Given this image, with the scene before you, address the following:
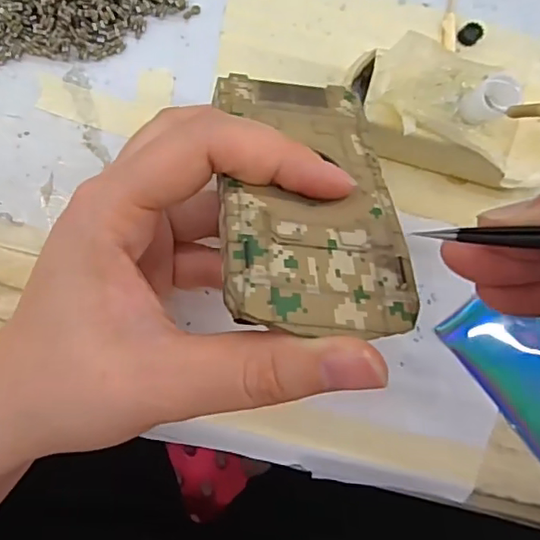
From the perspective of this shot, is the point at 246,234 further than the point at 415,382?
No

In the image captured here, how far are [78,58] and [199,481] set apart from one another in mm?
424

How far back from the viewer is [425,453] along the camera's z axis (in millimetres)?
248

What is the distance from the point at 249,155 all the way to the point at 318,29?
0.12 meters

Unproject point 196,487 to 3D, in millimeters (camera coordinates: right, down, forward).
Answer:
(-71, 198, 536)

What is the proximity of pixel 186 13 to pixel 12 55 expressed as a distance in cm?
7.7

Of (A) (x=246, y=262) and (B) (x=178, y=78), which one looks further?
(B) (x=178, y=78)

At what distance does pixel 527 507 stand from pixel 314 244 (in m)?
0.16

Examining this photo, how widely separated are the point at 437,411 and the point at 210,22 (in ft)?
0.61

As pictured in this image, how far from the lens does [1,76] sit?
0.705ft

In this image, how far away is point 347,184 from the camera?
169 millimetres

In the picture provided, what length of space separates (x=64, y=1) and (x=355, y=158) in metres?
0.13

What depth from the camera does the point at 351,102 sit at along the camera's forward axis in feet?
0.66

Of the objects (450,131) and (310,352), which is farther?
(450,131)

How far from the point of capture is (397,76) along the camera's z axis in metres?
0.21

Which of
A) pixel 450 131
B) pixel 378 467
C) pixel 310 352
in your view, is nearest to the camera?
pixel 310 352

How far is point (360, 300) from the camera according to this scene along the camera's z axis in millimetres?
153

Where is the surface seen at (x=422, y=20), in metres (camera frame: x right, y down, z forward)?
(0.063, -0.109, 0.257)

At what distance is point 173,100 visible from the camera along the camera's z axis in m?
0.23

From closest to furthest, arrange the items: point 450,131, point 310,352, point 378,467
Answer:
1. point 310,352
2. point 450,131
3. point 378,467

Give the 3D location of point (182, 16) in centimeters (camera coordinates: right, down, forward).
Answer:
(-3.8, -11.0, 23.4)

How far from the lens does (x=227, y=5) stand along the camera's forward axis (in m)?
0.24

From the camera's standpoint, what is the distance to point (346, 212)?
0.17 meters
